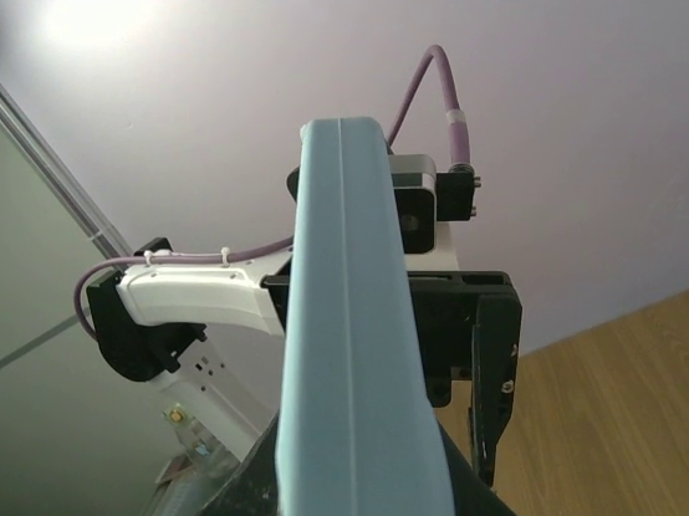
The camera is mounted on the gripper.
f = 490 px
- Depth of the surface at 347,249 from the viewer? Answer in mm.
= 84
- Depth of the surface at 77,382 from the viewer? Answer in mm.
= 1026
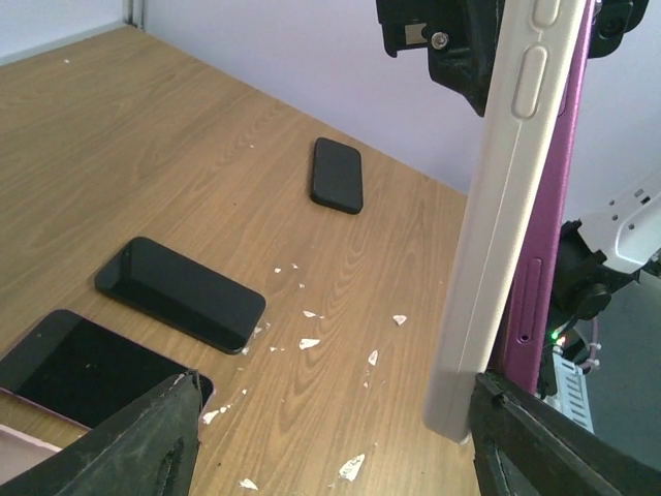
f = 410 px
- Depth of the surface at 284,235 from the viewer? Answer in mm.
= 486
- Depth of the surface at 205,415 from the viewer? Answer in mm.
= 321
